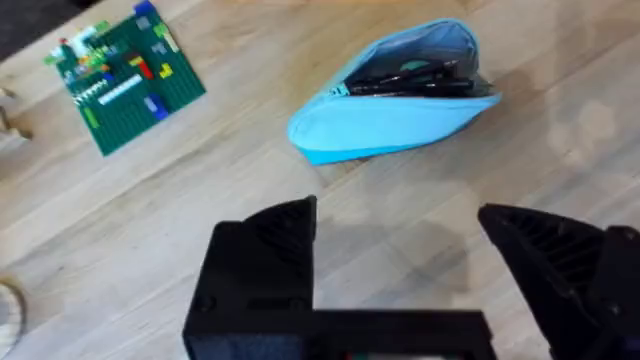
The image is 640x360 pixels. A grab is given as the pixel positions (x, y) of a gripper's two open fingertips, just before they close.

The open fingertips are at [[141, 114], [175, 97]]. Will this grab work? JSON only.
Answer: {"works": true}

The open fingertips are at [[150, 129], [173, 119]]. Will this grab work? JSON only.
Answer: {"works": false, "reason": "slips"}

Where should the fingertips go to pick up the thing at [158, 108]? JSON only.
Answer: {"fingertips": [[146, 114], [171, 100]]}

